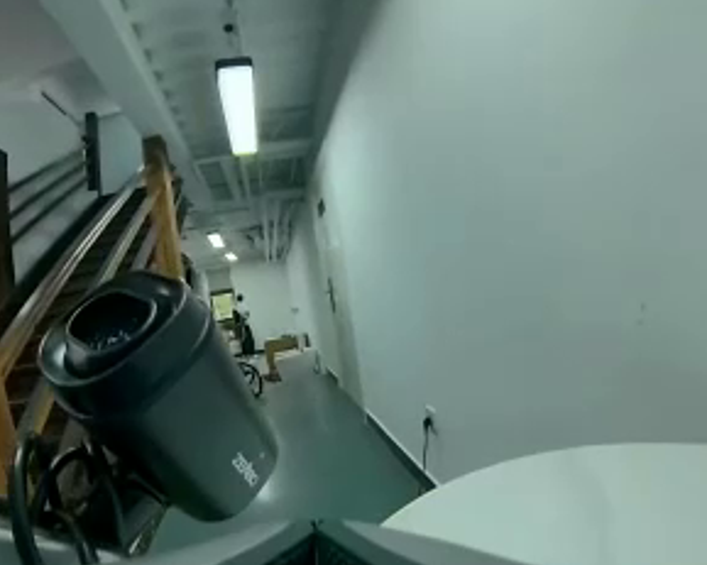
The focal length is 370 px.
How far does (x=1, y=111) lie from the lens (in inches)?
103.01

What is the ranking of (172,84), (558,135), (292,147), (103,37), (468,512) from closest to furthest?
(468,512) → (558,135) → (103,37) → (172,84) → (292,147)

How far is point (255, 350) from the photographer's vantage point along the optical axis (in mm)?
4630

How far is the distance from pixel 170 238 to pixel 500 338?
2.314 meters

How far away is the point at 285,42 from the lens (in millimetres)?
2250

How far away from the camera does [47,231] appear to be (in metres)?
3.229

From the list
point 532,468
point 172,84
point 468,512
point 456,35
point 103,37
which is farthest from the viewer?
point 172,84

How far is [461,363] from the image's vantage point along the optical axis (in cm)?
125.0

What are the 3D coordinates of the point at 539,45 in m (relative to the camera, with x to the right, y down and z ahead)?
(0.409, -0.522, 0.722)

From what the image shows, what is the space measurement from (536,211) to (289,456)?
6.938ft

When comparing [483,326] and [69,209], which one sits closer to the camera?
[483,326]

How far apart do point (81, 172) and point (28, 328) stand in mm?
4673

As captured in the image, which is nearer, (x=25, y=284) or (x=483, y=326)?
(x=483, y=326)

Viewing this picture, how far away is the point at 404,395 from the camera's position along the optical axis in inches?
72.32

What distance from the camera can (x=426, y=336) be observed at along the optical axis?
1.521 meters

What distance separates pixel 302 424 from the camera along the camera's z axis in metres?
2.795

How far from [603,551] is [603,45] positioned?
0.771m

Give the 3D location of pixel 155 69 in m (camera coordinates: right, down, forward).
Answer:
(-1.289, -1.480, 2.162)

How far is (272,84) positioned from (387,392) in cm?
241.9

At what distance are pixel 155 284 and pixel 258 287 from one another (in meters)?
4.799

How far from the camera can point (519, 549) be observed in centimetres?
26.4

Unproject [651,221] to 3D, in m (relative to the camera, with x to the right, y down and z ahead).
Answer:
(0.494, -0.113, 0.539)

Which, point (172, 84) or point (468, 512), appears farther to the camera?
point (172, 84)
